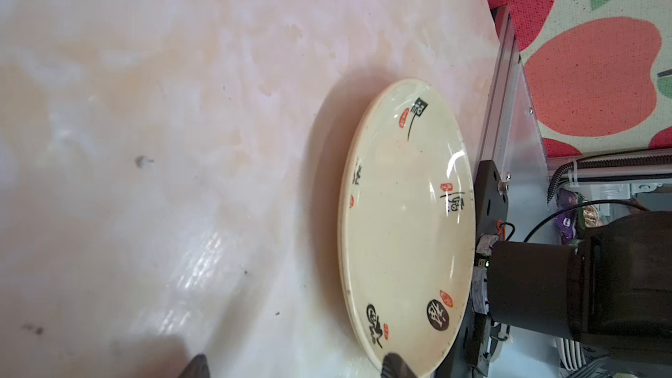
Prompt: State the lateral offset of the cream plate at 405,205 with respect to the gripper tips.
Response: For the cream plate at 405,205: 6.6cm right.

Prompt: Depth of the cream plate at 405,205 from the viewer?
Response: The depth is 18.7cm.

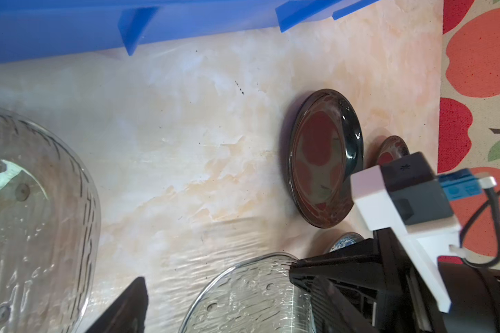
Prompt: State the lateral offset of the black plate at 325,148 with respect to the gripper tips.
Response: For the black plate at 325,148: 11.9cm right.

Prompt: Depth of the black plate at 325,148 from the viewer?
Response: The depth is 28.1cm.

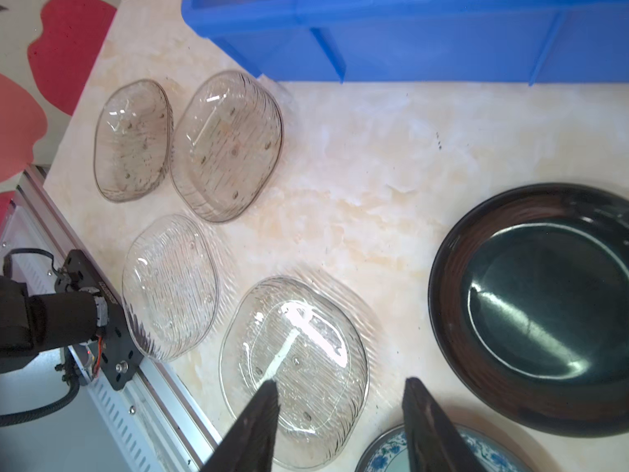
Prompt: State the lateral offset of the blue plastic bin at 531,42 with respect to the gripper tips.
Response: For the blue plastic bin at 531,42: 11.9cm right.

Prompt: Depth of the blue plastic bin at 531,42 from the viewer?
Response: The depth is 16.8cm.

